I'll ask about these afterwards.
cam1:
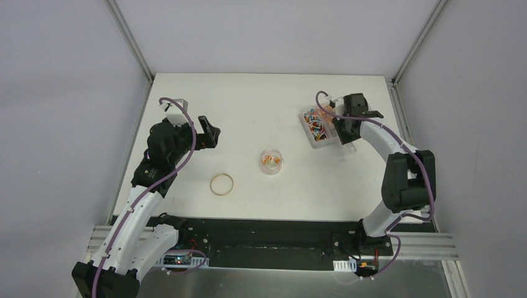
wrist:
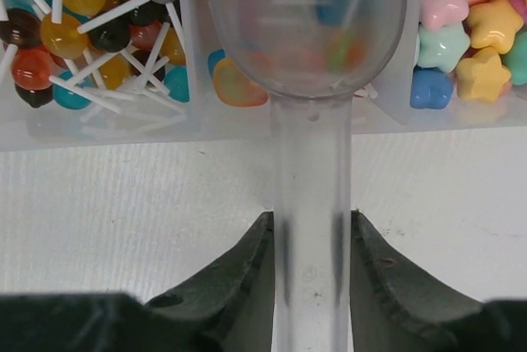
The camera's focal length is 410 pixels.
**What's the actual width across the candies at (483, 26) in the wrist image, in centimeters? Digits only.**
2.2

